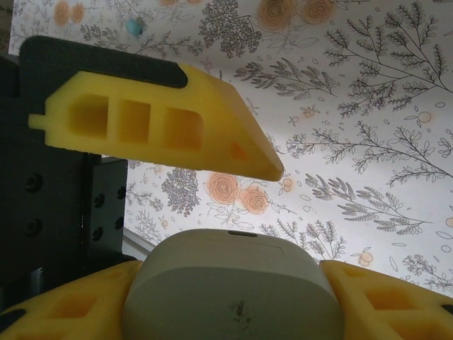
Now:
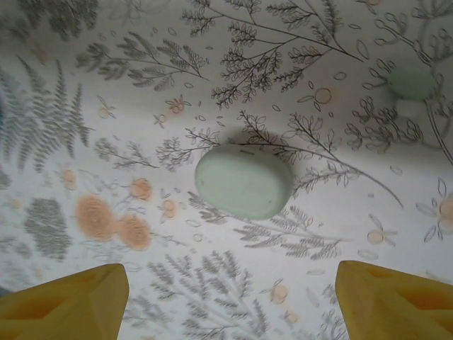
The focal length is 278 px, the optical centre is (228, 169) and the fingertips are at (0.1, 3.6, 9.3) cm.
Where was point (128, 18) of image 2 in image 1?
[283, 48]
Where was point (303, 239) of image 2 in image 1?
[392, 217]
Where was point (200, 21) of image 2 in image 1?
[338, 57]
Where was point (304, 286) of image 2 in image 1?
[388, 254]
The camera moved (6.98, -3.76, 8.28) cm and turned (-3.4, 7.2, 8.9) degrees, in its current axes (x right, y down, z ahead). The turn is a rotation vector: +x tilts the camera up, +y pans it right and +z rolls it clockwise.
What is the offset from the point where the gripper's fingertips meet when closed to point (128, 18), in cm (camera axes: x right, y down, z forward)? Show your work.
Match in image 1: (283, 48)
Lens distortion: small
With the camera's turn undone = (283, 48) rotated by (3.4, -7.2, -8.9) degrees = (228, 25)
Parallax in x = 228 - 128 = 100 px
Pixels from centre = 228 - 228 = 0 px
Depth = (focal length * move right - pixels from centre * move ahead) / parallax = (278 * 6.98 - 0 * 8.28) / 100 = (1940.44 - 0) / 100 = 1940.44 / 100 = 19.4 cm
Right of the camera: about -7.1 cm
Down from the camera: about -10.7 cm
Offset = (right, down, depth) - fingertips = (-7.1, -10.7, 19.4) - (0.1, 3.6, 9.3) = (-7.2, -14.3, 10.1) cm
Between the fingers? no
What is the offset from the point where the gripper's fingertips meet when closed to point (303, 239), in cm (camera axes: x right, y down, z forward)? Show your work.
Match in image 1: (392, 217)
Lens distortion: small
With the camera's turn undone = (392, 217) rotated by (3.4, -7.2, -8.9) degrees = (351, 176)
Parallax in y = 176 - 239 = -63 px
Pixels from centre = 176 - 169 = 7 px
Depth = (focal length * move down - pixels from centre * move ahead) / parallax = (278 * (-3.76) - 7 * 8.28) / (-63) = (-1045.28 - 57.96) / (-63) = -1103.24 / (-63) = 17.5 cm
Right of the camera = (x - centre x) * depth / focal length = (303 - 228) * 17.5 / 278 = 4.7 cm
Down from the camera = (y - centre y) * depth / focal length = (239 - 169) * 17.5 / 278 = 4.4 cm
Offset = (right, down, depth) - fingertips = (4.7, 4.4, 17.5) - (0.1, 3.6, 9.3) = (4.6, 0.8, 8.2) cm
Between the fingers? no
